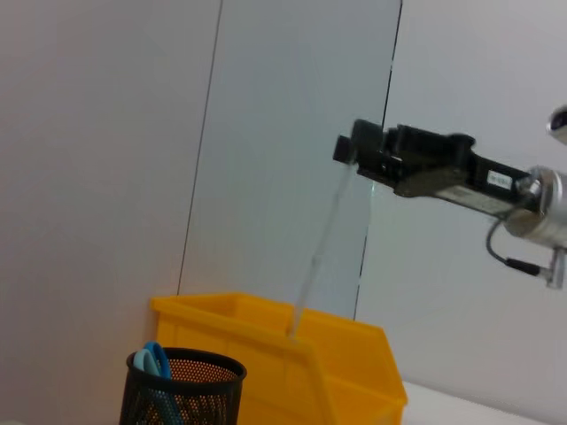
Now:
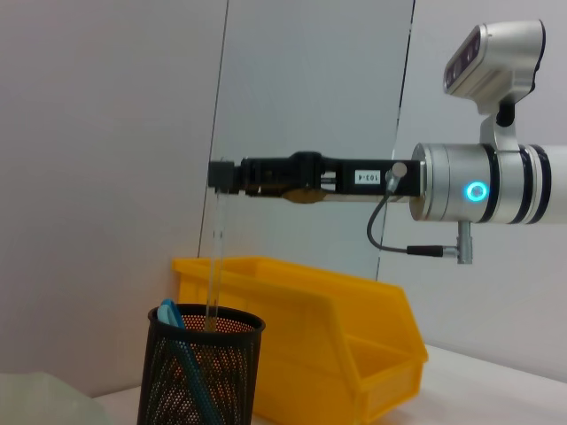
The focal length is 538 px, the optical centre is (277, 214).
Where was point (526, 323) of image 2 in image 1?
[502, 362]
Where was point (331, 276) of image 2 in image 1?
[312, 316]
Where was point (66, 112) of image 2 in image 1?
[49, 149]
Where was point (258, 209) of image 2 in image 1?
[239, 245]
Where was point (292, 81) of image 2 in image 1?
[276, 119]
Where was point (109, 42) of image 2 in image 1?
[95, 80]
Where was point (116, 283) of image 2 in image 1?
[93, 323]
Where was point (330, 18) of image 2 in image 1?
[313, 58]
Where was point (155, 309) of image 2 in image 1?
[133, 354]
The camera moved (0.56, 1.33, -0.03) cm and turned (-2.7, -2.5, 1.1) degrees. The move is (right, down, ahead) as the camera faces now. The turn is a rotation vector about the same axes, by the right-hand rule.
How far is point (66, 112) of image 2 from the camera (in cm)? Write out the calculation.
Same point in image 1: (49, 149)
Lens distortion: small
Without the rotation = (49, 149) rotated by (2.7, 2.5, -1.1) degrees = (73, 129)
Shift in y = 129 - 112 = 17 px
Pixels from centre = 129 - 214 = -85 px
Depth = (focal length * move down - pixels from centre * move ahead) / shift = (538 * 1.33 - (-85) * (-0.03)) / 17 = (715.54 - 2.55) / 17 = 712.99 / 17 = 41.9 cm
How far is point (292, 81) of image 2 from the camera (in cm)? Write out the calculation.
Same point in image 1: (276, 119)
Lens distortion: small
Without the rotation = (276, 119) rotated by (2.7, 2.5, -1.1) degrees = (298, 92)
Shift in y = 92 - 81 = 11 px
Pixels from centre = 92 - 214 = -122 px
Depth = (focal length * move down - pixels from centre * move ahead) / shift = (538 * 1.33 - (-122) * (-0.03)) / 11 = (715.54 - 3.66) / 11 = 711.88 / 11 = 64.7 cm
